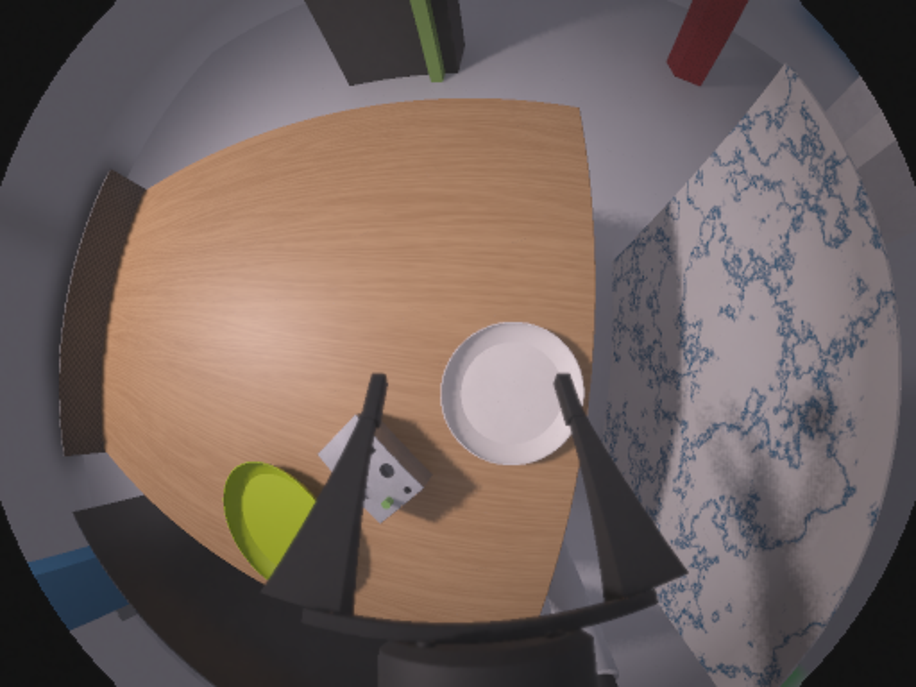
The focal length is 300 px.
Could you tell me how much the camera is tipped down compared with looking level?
81 degrees
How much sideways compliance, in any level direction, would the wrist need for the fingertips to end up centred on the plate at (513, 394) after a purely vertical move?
0.04 m
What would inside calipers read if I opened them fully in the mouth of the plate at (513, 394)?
0.15 m
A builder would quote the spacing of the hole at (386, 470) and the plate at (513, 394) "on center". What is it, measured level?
0.15 m
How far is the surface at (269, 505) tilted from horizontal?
0 degrees
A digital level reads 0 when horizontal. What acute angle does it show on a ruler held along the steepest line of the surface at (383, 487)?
2 degrees
